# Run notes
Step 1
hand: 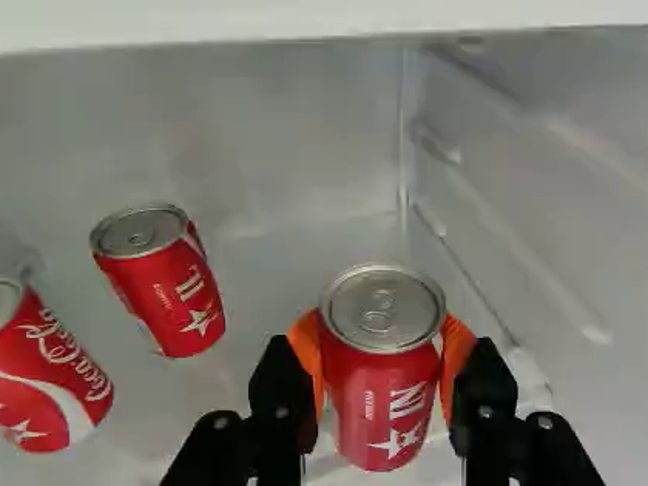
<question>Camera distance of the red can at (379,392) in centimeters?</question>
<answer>16.4 centimetres.</answer>
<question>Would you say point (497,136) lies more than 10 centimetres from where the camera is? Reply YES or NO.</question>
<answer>YES.</answer>
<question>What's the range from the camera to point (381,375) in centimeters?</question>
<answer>15.7 centimetres.</answer>
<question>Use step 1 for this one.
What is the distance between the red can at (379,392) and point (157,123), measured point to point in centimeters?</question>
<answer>36.7 centimetres.</answer>
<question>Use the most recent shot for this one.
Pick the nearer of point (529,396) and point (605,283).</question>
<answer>Point (605,283).</answer>
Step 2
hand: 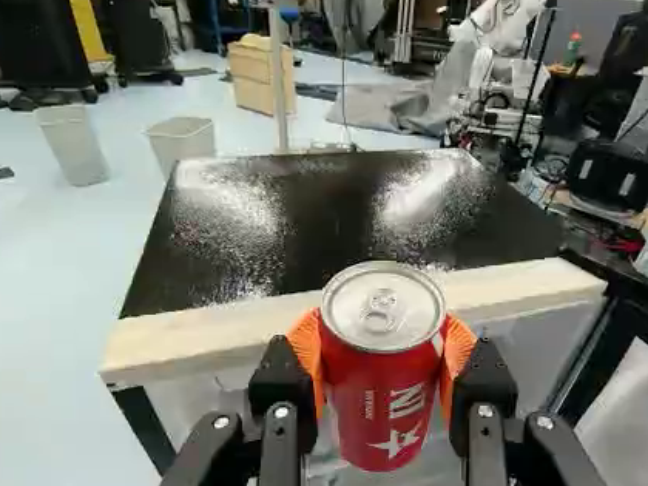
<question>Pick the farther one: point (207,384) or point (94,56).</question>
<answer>Point (94,56).</answer>
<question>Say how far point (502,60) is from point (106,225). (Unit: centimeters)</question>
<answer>245.1 centimetres.</answer>
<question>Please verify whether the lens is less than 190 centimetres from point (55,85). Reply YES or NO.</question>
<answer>NO.</answer>
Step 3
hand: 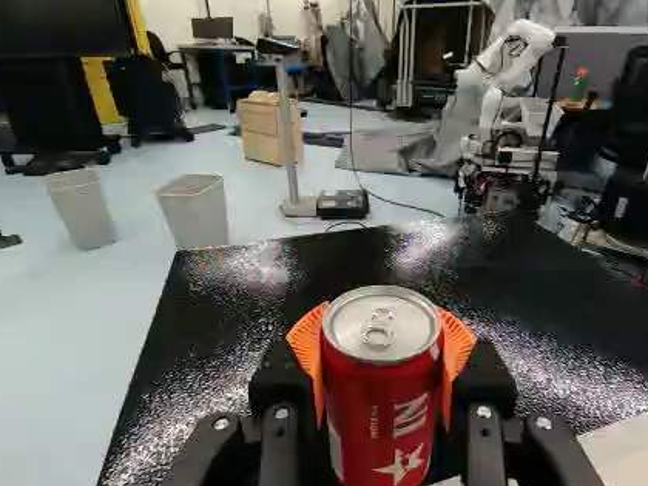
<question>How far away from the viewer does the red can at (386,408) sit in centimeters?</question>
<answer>15.3 centimetres.</answer>
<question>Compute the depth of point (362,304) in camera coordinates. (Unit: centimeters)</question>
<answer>17.5 centimetres.</answer>
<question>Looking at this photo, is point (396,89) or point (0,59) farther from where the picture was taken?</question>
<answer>Point (396,89).</answer>
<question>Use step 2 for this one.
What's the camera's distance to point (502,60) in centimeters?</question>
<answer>224.2 centimetres.</answer>
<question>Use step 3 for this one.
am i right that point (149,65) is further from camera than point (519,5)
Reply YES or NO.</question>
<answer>YES.</answer>
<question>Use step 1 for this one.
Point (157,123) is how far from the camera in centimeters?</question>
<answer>41.5 centimetres.</answer>
